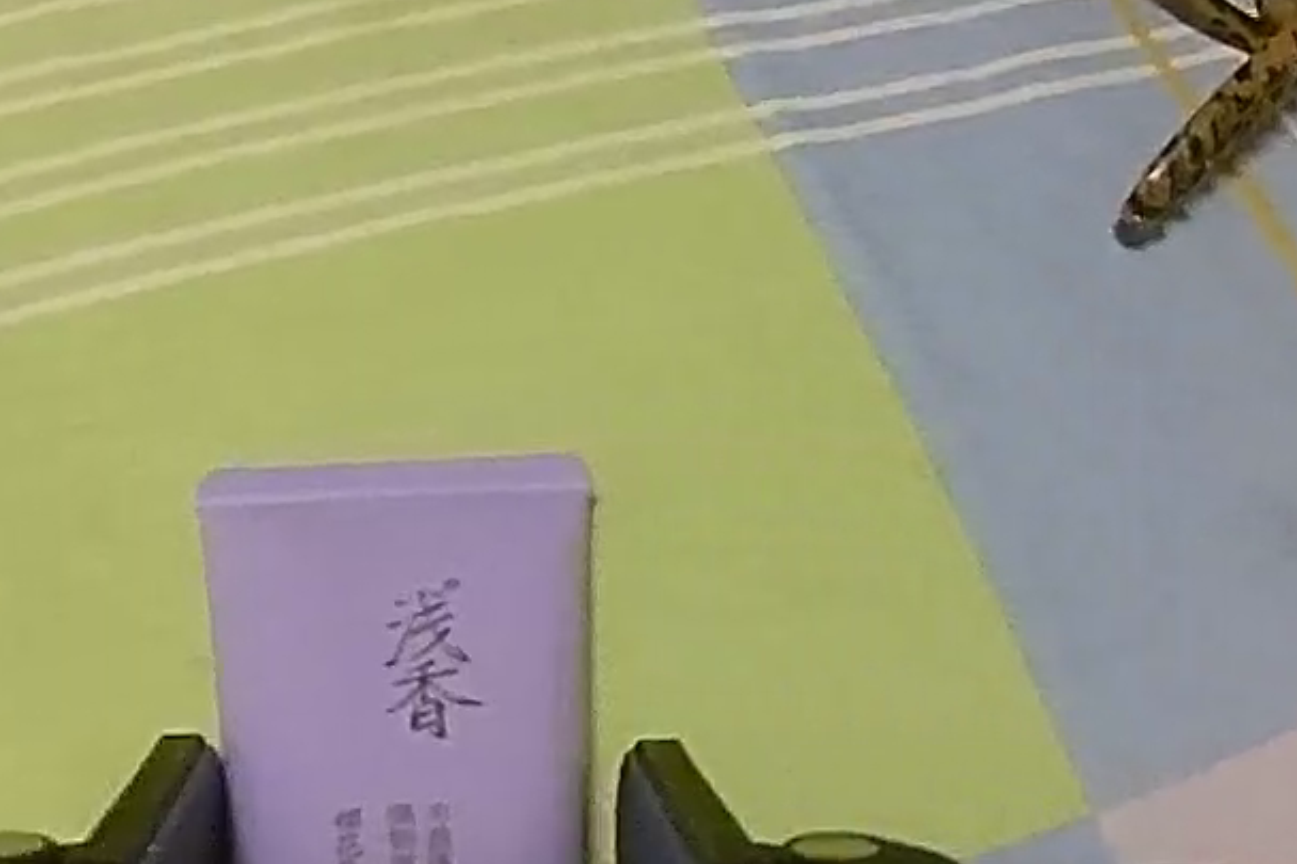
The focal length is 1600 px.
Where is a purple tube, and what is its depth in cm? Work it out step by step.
Pixel: (397, 613)
Edges: (235, 837), (585, 833)
Apparent size = sqrt((585 - 235)^2 + (837 - 833)^2) = 350 px
Actual size ≈ 3.0 cm
Distance = focal length * actual size / apparent size = 1600 * 3.0 / 350 = 13.7 cm
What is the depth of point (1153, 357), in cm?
20.2
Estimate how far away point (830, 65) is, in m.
0.225
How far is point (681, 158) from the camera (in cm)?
21.6
